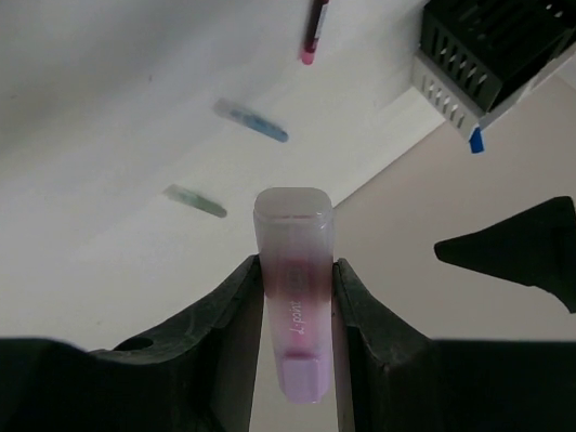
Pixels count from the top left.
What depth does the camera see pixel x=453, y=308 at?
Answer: I'd say 74.8 cm.
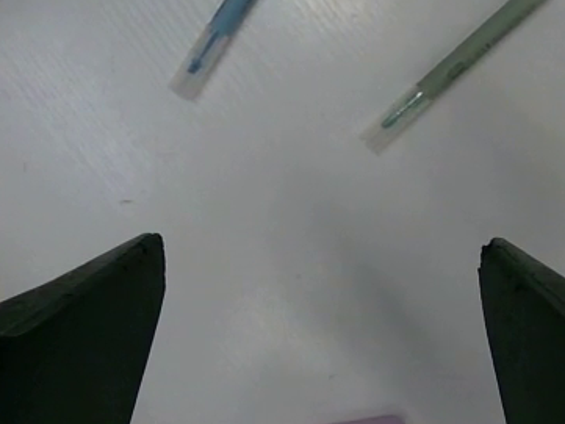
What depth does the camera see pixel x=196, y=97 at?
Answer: I'd say 31.7 cm.
